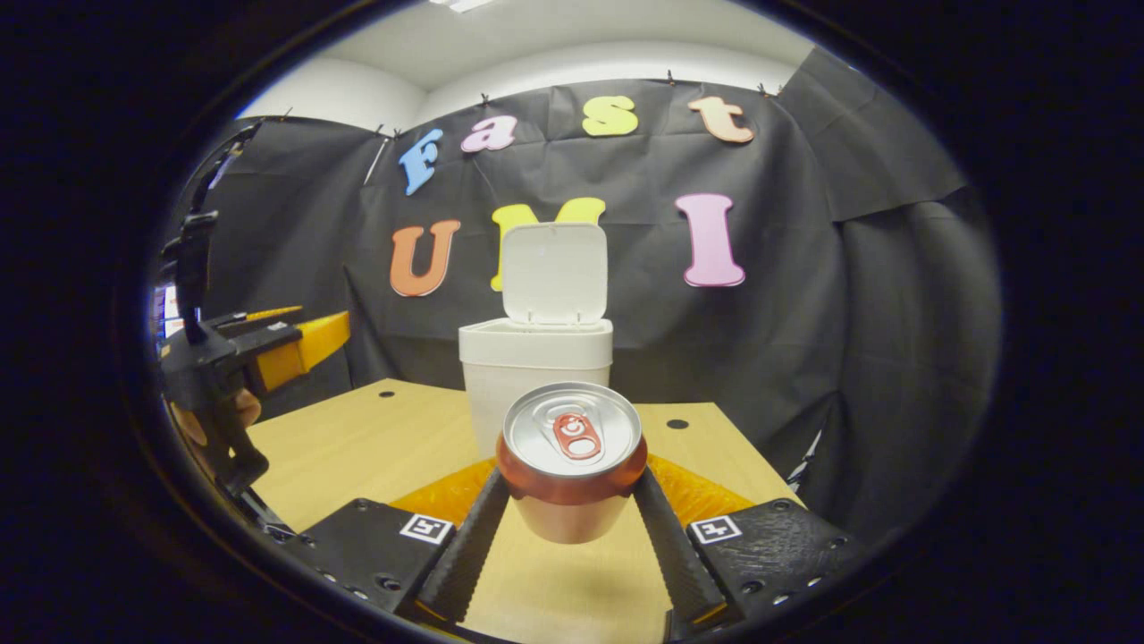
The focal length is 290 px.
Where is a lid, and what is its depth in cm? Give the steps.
Position in the image: (554, 262)
Opposite edges: (502, 273), (607, 273)
Apparent size = 607 - 502 = 105 px
Real size ~ 18.5 cm
Depth = focal length * real size / apparent size = 290 * 18.5 / 105 = 51.1 cm
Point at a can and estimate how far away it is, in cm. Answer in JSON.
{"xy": [569, 444], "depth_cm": 10.1}
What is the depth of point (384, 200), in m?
0.851
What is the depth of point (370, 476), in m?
0.334
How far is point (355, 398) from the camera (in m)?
0.676
